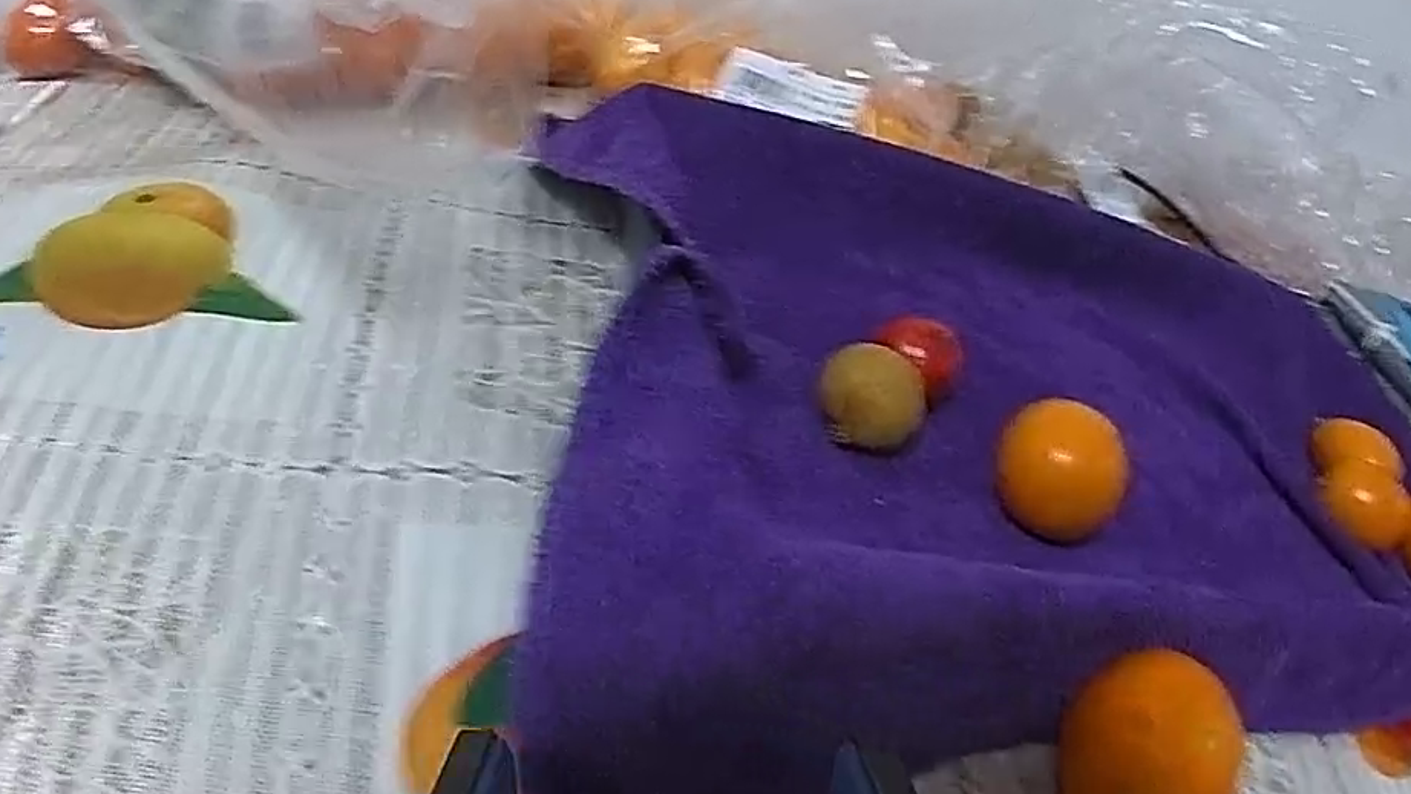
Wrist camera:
Operator: Suppose you trimmed away the left half of the picture. Would most of the small red fruit @ x=923, y=342 remain?
Robot: yes
Operator: If you read the photo like a line of English text, does the orange @ x=1152, y=728 come after or before the middle?
Robot: after
Operator: Is the orange @ x=1152, y=728's center x pixel coordinate greater than the small red fruit @ x=923, y=342's?
Robot: yes
